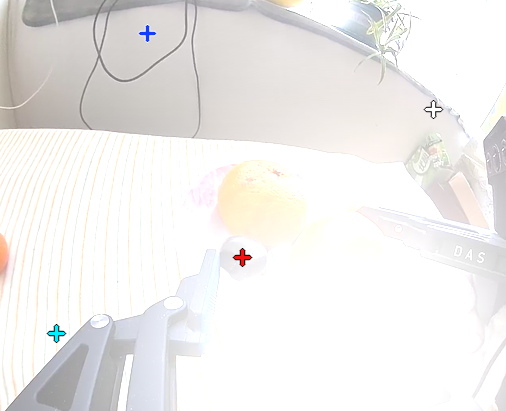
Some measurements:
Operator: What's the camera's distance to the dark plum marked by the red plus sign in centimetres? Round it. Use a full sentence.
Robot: Looking through the camera, the dark plum marked by the red plus sign is about 11 centimeters away.
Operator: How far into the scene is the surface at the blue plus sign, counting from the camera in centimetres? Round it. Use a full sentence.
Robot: Measured from the camera, the surface at the blue plus sign is 30 centimeters away.
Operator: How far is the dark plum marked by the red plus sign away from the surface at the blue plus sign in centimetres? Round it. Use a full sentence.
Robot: Going straight from the dark plum marked by the red plus sign to the surface at the blue plus sign covers 40 centimeters.
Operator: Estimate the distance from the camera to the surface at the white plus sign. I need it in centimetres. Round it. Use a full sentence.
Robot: Judging by eye, the surface at the white plus sign is 61 centimeters from the camera.
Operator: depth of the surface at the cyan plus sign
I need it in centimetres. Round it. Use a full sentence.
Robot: From the viewpoint of this photo, the surface at the cyan plus sign is 10 centimeters away.
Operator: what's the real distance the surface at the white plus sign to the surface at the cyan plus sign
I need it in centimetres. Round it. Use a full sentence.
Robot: A string stretched from the surface at the white plus sign to the surface at the cyan plus sign would measure 97 centimeters.
